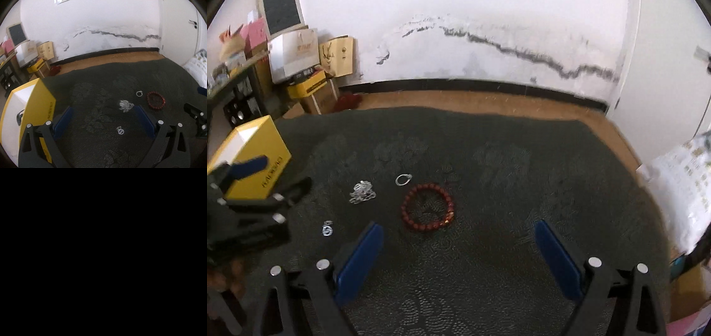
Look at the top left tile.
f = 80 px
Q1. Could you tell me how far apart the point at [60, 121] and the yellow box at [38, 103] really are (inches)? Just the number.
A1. 5

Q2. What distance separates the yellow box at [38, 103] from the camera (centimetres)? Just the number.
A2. 15

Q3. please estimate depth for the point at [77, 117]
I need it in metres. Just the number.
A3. 0.20

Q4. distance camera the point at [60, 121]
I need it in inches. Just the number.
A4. 3

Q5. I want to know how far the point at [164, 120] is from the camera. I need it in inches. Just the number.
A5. 6

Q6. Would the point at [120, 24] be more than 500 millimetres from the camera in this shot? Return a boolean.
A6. True

